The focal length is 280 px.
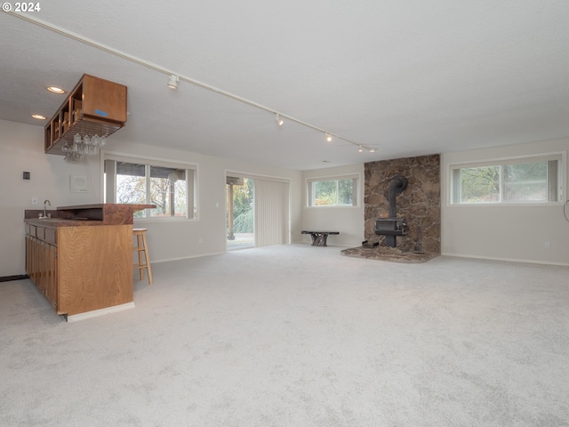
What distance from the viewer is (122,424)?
132 centimetres

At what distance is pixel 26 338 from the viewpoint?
7.24ft

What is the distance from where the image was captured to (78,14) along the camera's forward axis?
1877mm

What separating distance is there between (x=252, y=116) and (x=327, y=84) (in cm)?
129

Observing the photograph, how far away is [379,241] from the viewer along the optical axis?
7270 millimetres

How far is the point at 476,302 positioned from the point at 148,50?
3.98 metres

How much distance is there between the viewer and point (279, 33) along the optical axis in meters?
2.08

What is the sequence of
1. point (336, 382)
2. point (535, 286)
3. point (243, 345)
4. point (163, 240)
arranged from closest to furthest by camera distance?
point (336, 382) < point (243, 345) < point (535, 286) < point (163, 240)

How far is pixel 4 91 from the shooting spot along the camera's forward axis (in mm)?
3068

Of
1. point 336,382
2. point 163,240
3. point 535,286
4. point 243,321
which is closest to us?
point 336,382

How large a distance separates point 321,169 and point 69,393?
772 cm

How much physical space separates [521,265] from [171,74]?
6.27 metres

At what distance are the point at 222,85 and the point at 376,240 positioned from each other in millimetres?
5727

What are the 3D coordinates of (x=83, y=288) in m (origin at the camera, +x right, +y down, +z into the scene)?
(-1.90, 0.71, 2.63)

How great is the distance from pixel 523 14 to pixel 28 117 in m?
5.58

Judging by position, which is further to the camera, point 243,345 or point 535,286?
point 535,286

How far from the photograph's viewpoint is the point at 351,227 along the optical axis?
791 cm

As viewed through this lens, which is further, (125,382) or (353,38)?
(353,38)

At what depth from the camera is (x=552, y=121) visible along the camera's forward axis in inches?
161

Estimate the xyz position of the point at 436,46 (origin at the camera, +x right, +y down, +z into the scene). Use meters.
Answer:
(1.22, -1.34, 2.25)

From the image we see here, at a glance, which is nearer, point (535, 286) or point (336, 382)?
point (336, 382)

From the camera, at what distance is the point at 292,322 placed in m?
2.52

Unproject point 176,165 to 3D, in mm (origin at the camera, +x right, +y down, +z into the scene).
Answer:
(-2294, -1010, 5934)
